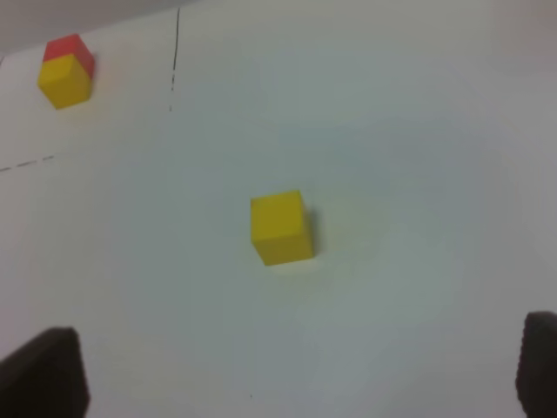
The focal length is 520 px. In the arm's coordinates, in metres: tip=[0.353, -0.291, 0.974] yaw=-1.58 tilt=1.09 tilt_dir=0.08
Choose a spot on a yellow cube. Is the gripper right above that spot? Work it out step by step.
Yellow cube: pixel (280, 226)
Going straight down, the gripper lands: below the image
Offset right in the image ≈ -0.035 m
Offset up in the image ≈ 0.181 m
Image right, in the arm's axes = (cos(yaw), sin(yaw)) = (cos(-1.58), sin(-1.58)) = (-0.009, -1.000)
Image up, in the arm's axes = (-sin(yaw), cos(yaw)) = (1.000, -0.009)
Move = offset right × image right + offset up × image up = -0.035 × (-0.009, -1.000) + 0.181 × (1.000, -0.009) = (0.181, 0.033) m
Goal = tip + move = (0.353, -0.291) + (0.181, 0.033) = (0.534, -0.258) m
Distance to move = √(0.181² + 0.033²) = 0.184 m
Lined up (within 0.02 m)? 0.184 ≥ 0.02, so no
